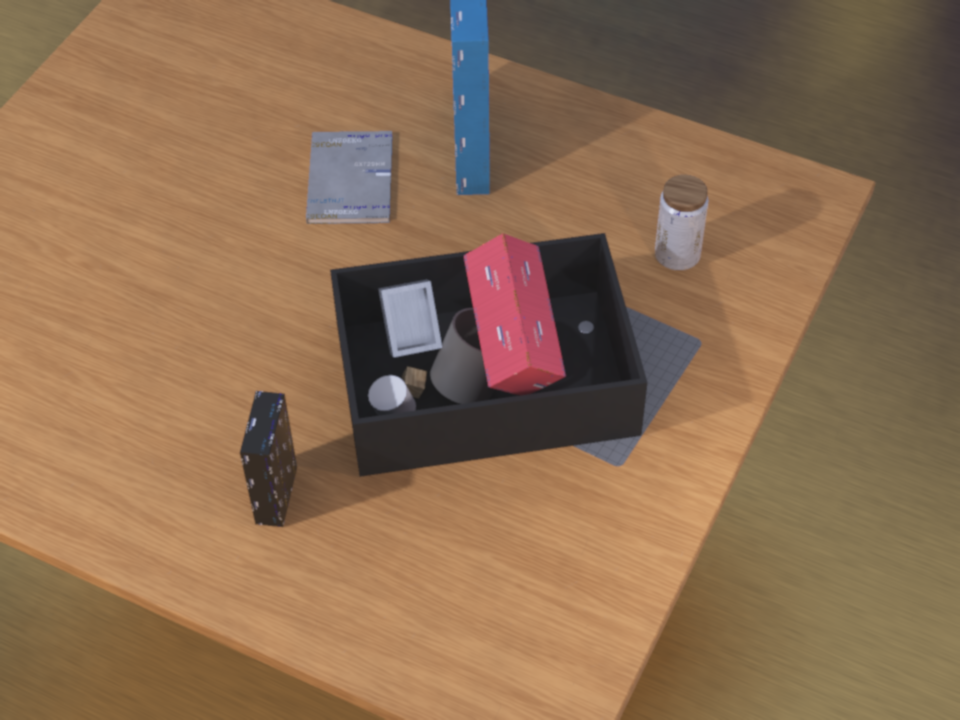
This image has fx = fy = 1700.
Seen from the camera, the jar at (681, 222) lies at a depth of 2.36 m.
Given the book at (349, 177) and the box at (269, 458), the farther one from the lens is the book.
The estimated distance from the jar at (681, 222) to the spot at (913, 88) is 1.39 m.
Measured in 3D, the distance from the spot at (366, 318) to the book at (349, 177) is 0.28 m.
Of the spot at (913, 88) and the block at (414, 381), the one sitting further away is the spot at (913, 88).
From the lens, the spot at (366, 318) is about 2.38 m away.
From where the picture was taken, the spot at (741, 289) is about 2.42 m away.
